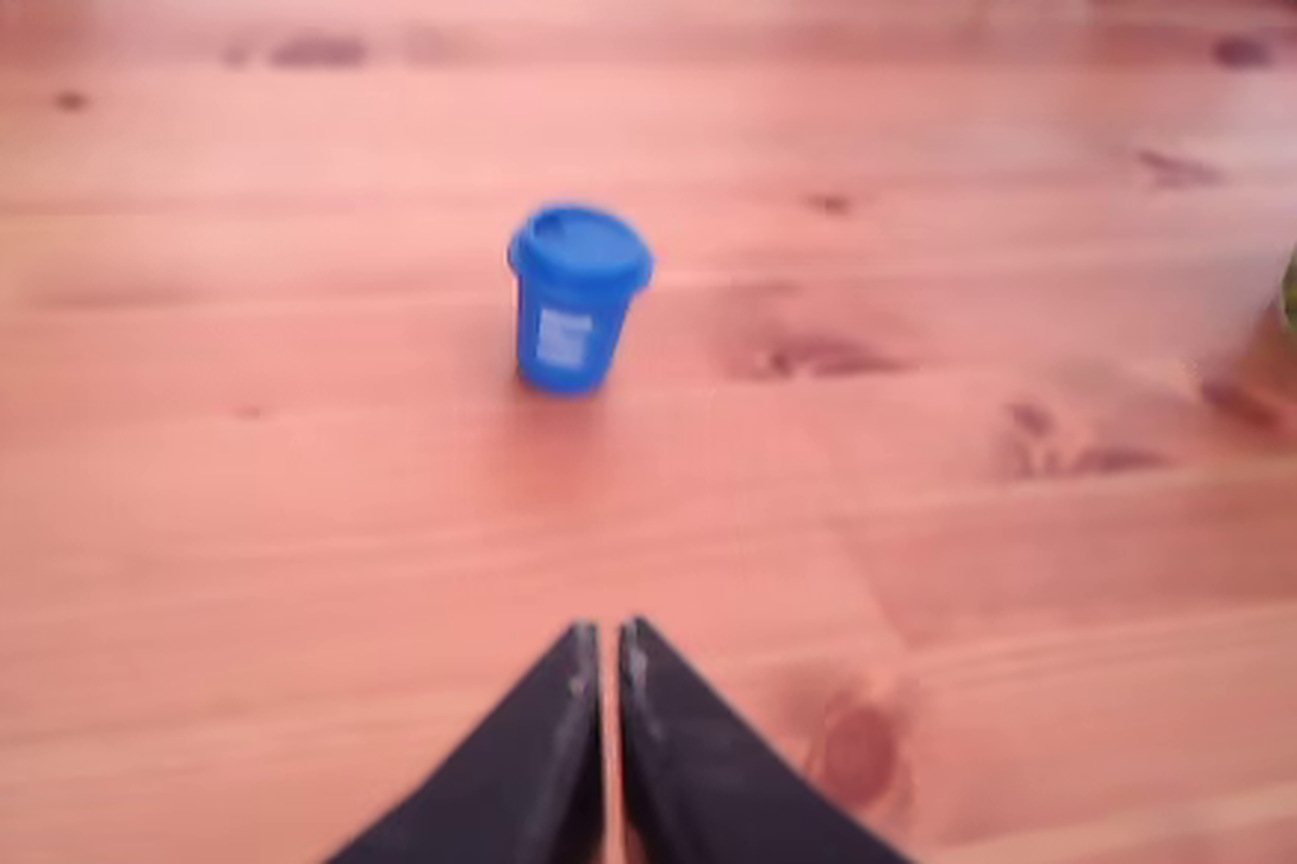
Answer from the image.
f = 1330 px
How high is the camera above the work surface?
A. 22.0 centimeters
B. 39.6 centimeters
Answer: A. 22.0 centimeters
